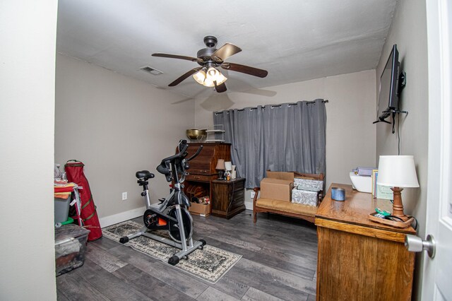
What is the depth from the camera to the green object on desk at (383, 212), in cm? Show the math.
Opposite edges: (375, 208), (391, 214)
Real span across the view: about 10.1 cm
Span in pixels = sqrt((391 - 375)^2 + (214 - 208)^2) = 17 px
Focal length: about 190 px
Distance from the camera = focal length * real span / span in pixels = 190 * 10.1 / 17 = 112.9 cm
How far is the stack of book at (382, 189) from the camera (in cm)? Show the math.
Opposite edges: (376, 169), (377, 198)
Real span across the view: about 25.4 cm
Span in pixels = sqrt((377 - 376)^2 + (198 - 169)^2) = 29 px
Distance from the camera = focal length * real span / span in pixels = 190 * 25.4 / 29 = 166.4 cm
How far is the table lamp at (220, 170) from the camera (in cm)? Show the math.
Opposite edges: (220, 158), (219, 179)
Real span across the view: about 40.0 cm
Span in pixels = sqrt((220 - 219)^2 + (179 - 158)^2) = 21 px
Distance from the camera = focal length * real span / span in pixels = 190 * 40.0 / 21 = 361.9 cm
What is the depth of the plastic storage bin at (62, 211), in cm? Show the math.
Opposite edges: (60, 198), (61, 223)
Real span across the view: about 28.5 cm
Span in pixels = sqrt((61 - 60)^2 + (223 - 198)^2) = 25 px
Distance from the camera = focal length * real span / span in pixels = 190 * 28.5 / 25 = 216.6 cm
